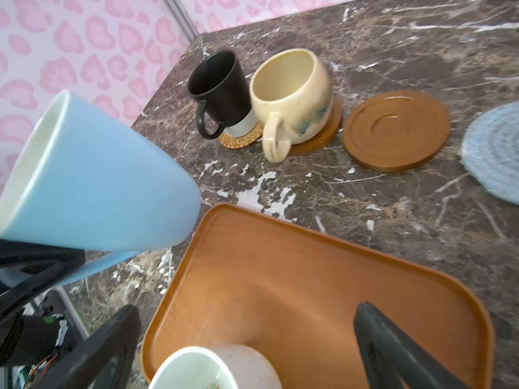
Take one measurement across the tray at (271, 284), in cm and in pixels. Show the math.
Real size ≈ 32.4 cm
Edge pixels: (167, 290), (486, 311)
Size in the image = sqrt((486 - 167)^2 + (311 - 290)^2) = 320 px
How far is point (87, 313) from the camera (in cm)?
38.2
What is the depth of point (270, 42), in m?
0.51
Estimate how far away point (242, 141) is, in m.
0.40
